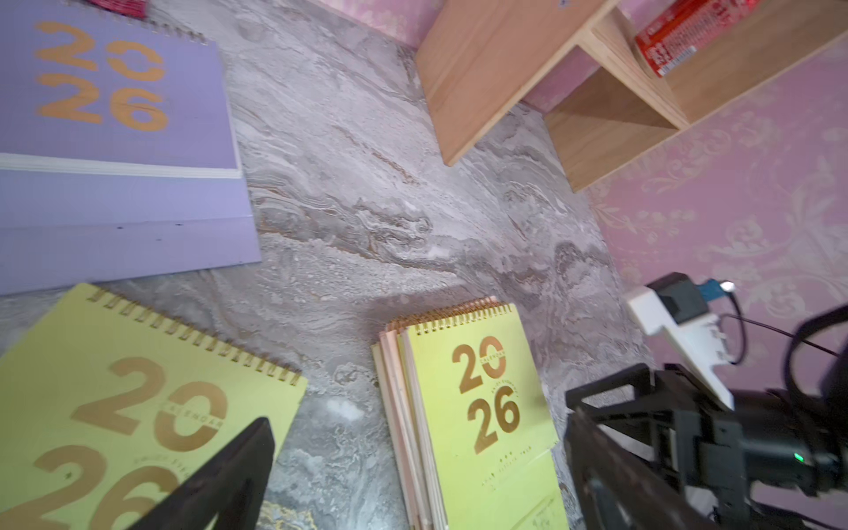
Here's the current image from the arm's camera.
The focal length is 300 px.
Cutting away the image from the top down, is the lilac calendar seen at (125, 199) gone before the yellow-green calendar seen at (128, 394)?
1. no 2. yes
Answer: 2. yes
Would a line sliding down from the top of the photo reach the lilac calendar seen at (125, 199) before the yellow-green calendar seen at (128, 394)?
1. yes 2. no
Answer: 1. yes
